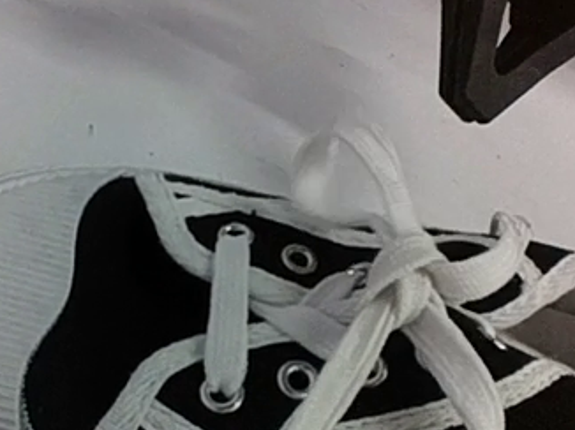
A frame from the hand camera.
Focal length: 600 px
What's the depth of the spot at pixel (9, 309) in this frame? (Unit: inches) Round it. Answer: The depth is 5 inches.
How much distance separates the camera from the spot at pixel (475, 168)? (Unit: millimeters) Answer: Somewhere near 279 millimeters.
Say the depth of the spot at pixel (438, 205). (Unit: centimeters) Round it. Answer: Looks like 25 centimeters.
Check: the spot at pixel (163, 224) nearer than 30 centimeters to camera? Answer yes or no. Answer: Yes.
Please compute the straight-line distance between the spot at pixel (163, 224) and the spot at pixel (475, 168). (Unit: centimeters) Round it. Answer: Looks like 19 centimeters.
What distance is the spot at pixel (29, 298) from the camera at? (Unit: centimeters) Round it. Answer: It's 12 centimeters away.
